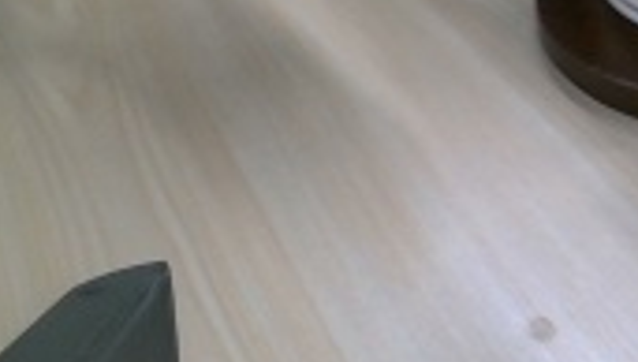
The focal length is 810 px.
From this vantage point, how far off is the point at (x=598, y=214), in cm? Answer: It's roughly 19.7 centimetres from the lens.
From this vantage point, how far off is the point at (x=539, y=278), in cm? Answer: It's roughly 19.0 centimetres from the lens.
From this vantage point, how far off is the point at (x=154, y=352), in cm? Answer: It's roughly 8.9 centimetres from the lens.
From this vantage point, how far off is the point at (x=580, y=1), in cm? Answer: It's roughly 23.7 centimetres from the lens.
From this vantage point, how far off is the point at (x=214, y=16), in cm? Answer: It's roughly 30.9 centimetres from the lens.
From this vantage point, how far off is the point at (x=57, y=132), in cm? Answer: It's roughly 28.7 centimetres from the lens.
